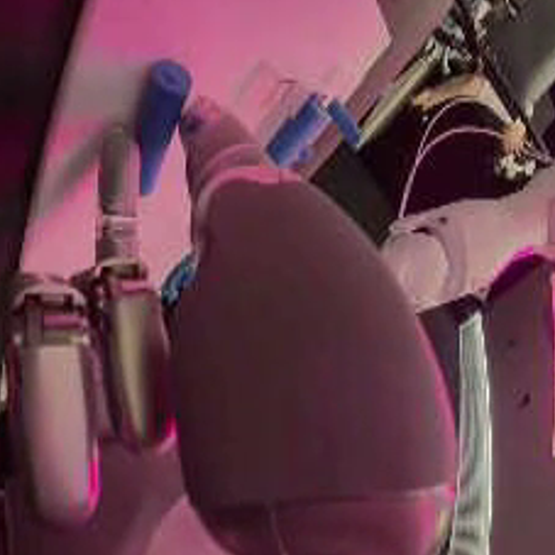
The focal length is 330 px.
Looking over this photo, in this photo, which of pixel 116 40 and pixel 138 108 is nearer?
pixel 116 40

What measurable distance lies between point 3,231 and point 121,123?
5.8cm

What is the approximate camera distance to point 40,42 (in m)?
0.059

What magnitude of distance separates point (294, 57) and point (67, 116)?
0.477 feet

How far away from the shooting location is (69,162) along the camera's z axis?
3.84 inches

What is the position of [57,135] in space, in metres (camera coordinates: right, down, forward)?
(-0.068, -0.036, 0.084)

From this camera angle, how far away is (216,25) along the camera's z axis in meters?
0.109

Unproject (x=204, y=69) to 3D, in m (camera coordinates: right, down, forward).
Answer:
(-0.027, -0.069, 0.123)

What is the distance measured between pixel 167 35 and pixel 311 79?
16.6cm

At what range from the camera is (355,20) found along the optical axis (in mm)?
222

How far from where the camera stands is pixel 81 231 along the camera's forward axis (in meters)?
0.138

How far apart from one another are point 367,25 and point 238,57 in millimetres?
173

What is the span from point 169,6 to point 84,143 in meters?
0.049

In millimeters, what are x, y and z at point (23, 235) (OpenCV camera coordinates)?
(-103, -13, 107)

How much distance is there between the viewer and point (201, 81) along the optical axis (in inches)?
5.05

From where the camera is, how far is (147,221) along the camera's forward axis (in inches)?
7.78

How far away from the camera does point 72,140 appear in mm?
91

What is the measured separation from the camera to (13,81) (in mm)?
60

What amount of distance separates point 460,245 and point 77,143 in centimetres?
50.5
